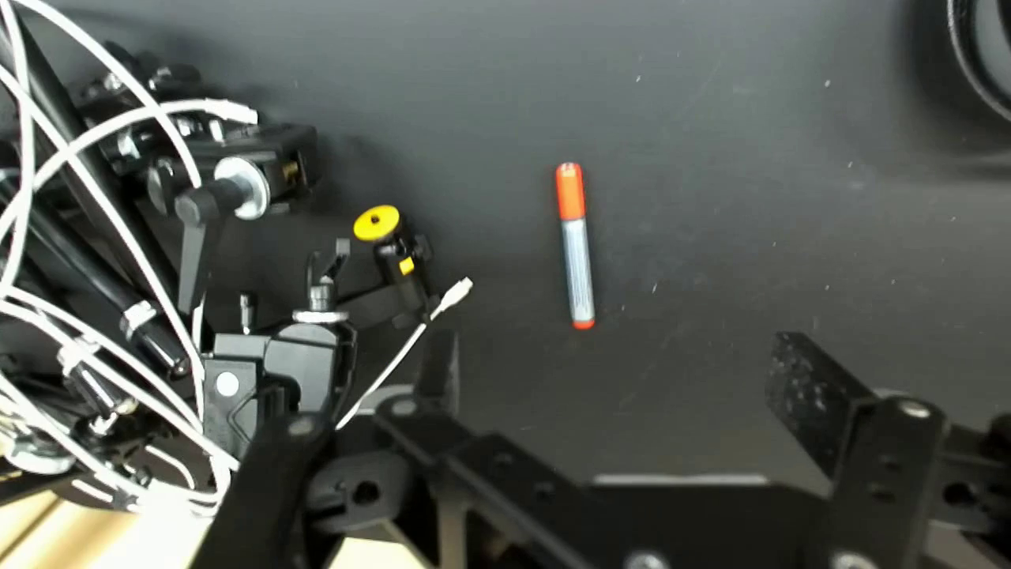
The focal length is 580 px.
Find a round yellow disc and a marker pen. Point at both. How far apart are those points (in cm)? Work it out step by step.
Round yellow disc: at (382, 227), depth: about 40.3 cm
Marker pen: at (576, 246), depth: about 42.3 cm
Difference in the image plane: about 13.8 cm
Depth difference = 42.3 - 40.3 = 2.0 cm
Distance = sqrt(difference in the image plane^2 + depth difference^2) = sqrt(13.8^2 + 2.0^2) = 13.9 cm
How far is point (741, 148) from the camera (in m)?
0.400
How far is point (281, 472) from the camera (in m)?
0.095
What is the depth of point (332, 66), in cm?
40.2
